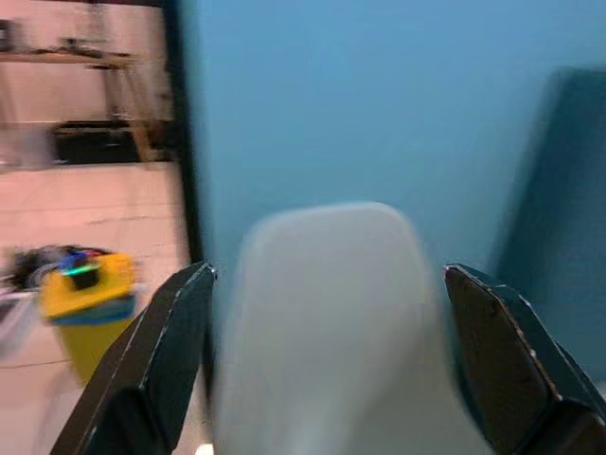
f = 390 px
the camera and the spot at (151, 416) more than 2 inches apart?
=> Yes
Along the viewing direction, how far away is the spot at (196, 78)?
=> Approx. 14.8 inches
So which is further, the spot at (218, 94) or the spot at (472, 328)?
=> The spot at (218, 94)
